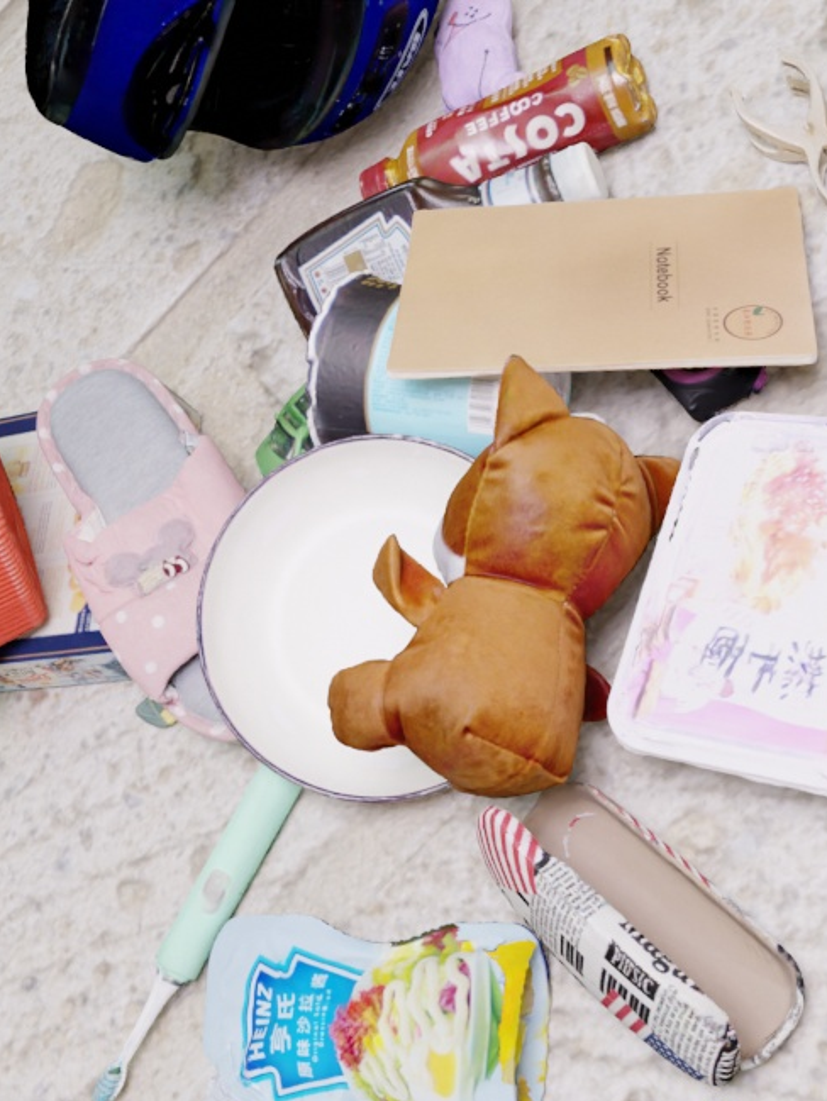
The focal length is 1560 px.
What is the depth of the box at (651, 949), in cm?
68.9
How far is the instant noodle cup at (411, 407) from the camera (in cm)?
84.6
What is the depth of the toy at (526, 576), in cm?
73.5
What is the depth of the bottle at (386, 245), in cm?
90.0
